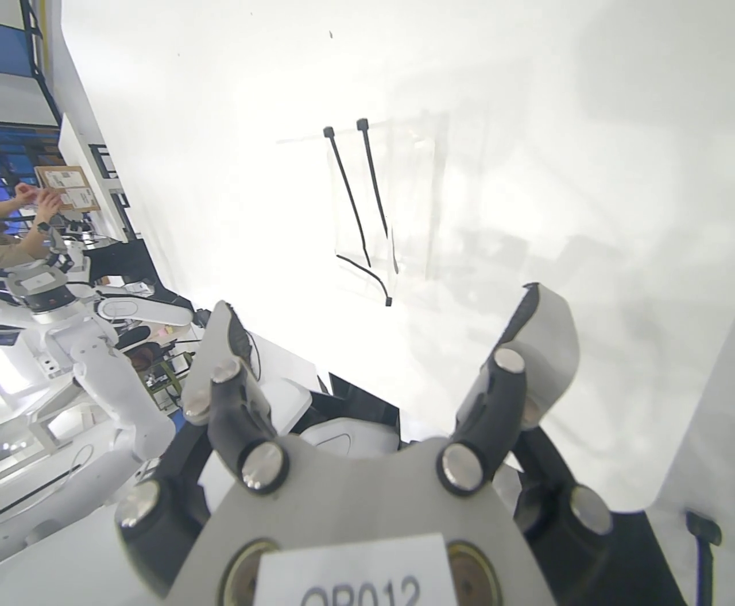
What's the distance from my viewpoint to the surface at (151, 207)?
about 21.4 inches
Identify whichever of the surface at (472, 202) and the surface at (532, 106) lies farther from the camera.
the surface at (472, 202)
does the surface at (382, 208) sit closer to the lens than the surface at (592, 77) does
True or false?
false
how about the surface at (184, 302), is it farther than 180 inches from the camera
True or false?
false
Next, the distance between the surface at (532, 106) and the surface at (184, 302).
about 91.9 inches
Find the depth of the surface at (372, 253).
about 7.9 inches
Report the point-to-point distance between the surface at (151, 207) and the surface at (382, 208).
about 24.1 inches
